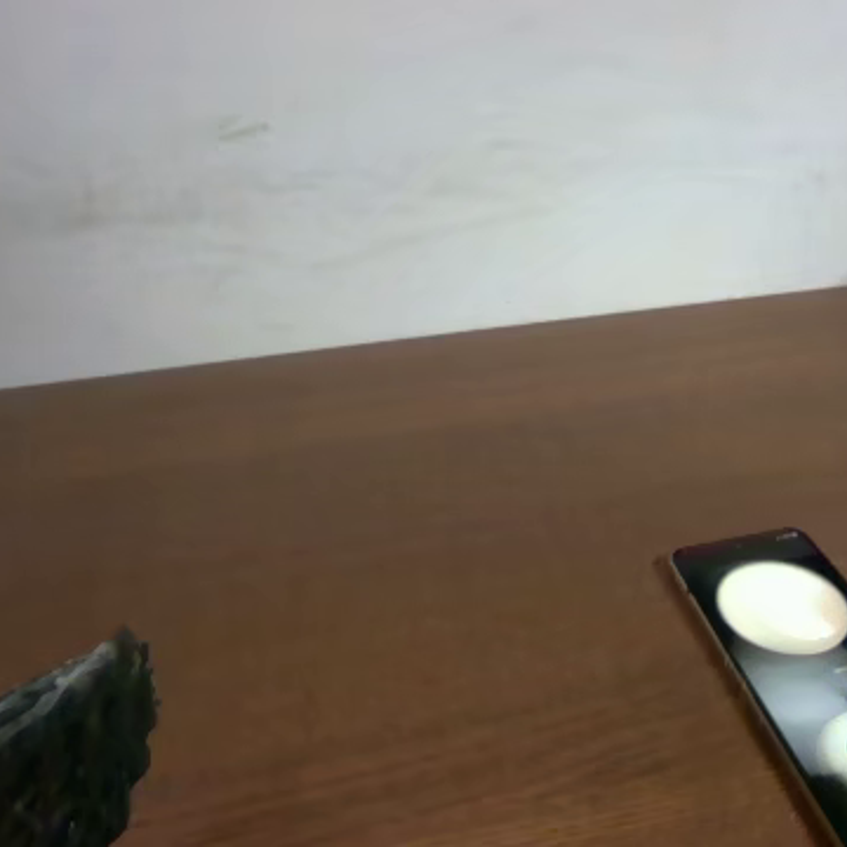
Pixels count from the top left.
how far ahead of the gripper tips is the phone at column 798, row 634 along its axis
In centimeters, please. 17.9
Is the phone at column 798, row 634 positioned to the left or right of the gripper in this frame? right
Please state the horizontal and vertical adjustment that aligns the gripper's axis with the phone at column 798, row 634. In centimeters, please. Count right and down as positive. [11.7, 14.8]
